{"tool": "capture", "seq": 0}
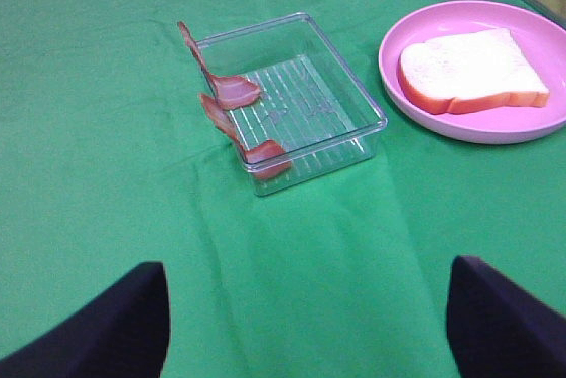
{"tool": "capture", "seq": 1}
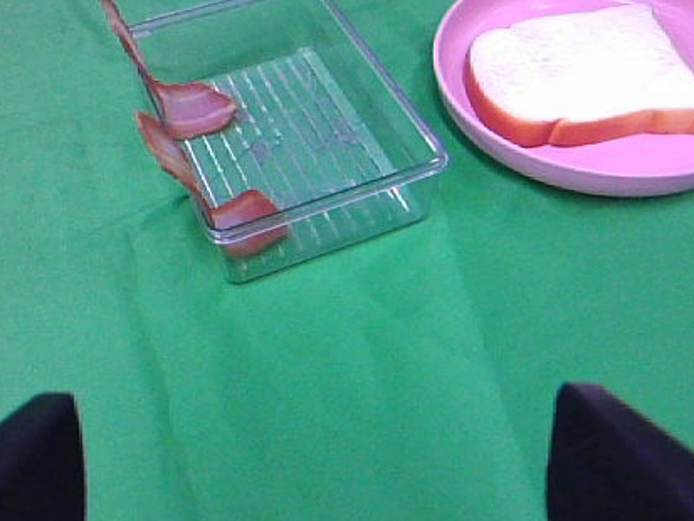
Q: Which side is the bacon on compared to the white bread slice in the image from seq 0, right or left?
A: left
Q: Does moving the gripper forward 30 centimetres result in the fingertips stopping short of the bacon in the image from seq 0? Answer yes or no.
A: yes
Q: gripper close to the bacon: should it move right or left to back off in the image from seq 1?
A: right
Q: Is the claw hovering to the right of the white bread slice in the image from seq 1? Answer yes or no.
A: no
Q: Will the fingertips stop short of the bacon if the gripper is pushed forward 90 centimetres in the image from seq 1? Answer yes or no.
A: no
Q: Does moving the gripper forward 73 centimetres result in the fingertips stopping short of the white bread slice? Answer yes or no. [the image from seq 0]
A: no
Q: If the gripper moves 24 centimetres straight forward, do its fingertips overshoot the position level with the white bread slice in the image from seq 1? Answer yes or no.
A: no
